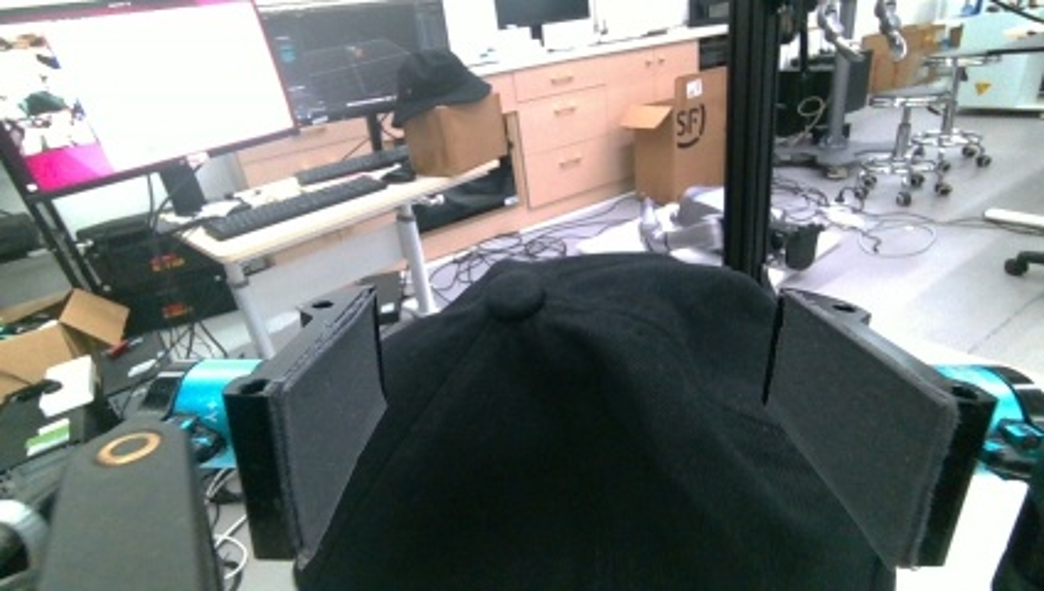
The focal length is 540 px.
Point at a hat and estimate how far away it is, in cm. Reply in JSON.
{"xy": [437, 80], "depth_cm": 138.5}
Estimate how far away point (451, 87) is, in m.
1.41
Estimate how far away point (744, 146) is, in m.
1.20
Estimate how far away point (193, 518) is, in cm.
5.1
